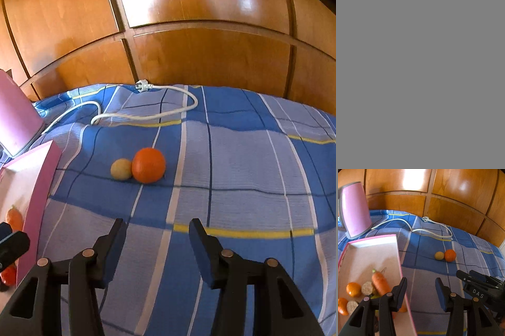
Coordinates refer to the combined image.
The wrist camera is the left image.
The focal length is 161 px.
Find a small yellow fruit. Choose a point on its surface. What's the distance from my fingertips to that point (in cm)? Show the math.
Where the fingertips would meet: pixel (158, 223), depth ≈ 12.9 cm
Small yellow fruit: pixel (121, 169), depth ≈ 17.8 cm
Forward = object depth - fingertip depth = 17.8 - 12.9 = 4.9 cm
Right of the fingertips ≈ -4.2 cm
Down from the fingertips ≈ -4.7 cm
Distance = √(forward² + right² + down²) = √(4.9² + (-4.2)² + (-4.7)²) = 8.0 cm
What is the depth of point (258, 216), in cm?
13.1
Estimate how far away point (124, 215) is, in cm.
16.0
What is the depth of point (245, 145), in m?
0.18
